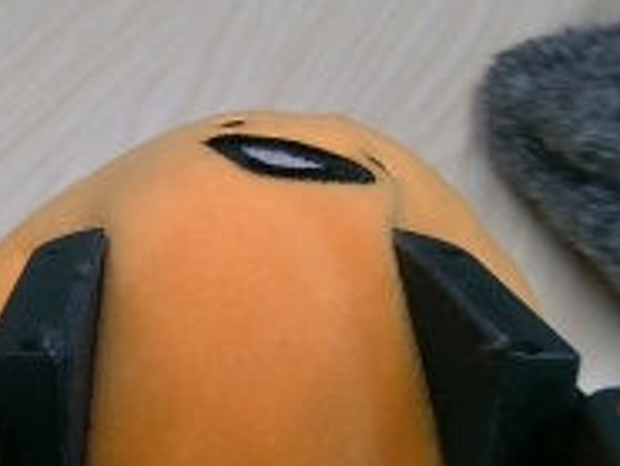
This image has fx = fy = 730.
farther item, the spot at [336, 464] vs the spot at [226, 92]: spot at [226, 92]
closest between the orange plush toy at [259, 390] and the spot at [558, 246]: orange plush toy at [259, 390]
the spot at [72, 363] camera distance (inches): 3
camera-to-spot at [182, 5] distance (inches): 15
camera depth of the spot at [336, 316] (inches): 4
